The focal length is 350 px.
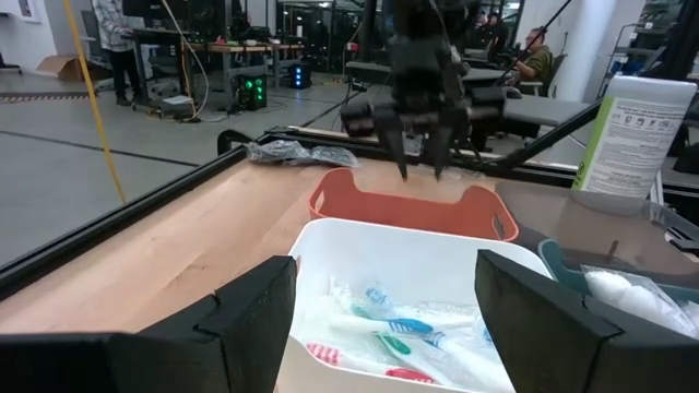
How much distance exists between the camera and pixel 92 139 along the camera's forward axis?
2901 millimetres

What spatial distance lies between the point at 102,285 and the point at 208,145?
113.03 inches

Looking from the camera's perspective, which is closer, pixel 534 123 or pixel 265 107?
pixel 534 123

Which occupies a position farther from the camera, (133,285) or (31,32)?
(31,32)

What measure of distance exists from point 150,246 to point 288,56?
14.969 feet

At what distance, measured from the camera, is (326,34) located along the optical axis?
4.431 meters

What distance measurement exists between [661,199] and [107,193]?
2458 millimetres

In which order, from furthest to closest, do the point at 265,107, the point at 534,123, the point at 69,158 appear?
the point at 265,107 → the point at 69,158 → the point at 534,123

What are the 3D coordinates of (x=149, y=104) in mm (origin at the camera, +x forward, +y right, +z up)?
(3622, -2100, 996)

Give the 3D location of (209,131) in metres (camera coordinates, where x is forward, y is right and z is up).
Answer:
(3.342, -1.359, 0.655)

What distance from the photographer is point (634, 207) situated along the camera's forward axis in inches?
22.28

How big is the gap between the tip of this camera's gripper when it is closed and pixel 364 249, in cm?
21.6

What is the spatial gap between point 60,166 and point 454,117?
2899 mm

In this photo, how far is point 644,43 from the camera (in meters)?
3.617

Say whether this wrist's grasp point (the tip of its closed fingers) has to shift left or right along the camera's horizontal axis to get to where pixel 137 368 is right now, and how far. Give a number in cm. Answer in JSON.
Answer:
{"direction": "left", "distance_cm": 3.5}

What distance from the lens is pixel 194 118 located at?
11.823ft

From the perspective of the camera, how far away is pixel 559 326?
0.223ft

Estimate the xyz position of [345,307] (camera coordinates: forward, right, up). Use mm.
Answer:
(321, -6, -97)

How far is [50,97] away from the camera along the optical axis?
159.10 inches

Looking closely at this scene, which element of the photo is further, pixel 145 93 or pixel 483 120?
pixel 145 93

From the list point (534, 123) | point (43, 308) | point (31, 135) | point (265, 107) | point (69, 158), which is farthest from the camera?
point (265, 107)

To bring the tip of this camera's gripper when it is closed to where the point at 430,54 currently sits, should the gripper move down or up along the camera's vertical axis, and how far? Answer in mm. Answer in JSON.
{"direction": "up", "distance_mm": 161}

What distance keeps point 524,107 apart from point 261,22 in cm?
404.2

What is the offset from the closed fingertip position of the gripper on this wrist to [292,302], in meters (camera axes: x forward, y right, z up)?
(-0.012, -0.027, -0.009)

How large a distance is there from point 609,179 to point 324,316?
0.528 metres

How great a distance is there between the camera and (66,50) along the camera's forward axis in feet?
14.571

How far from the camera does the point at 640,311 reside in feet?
0.817
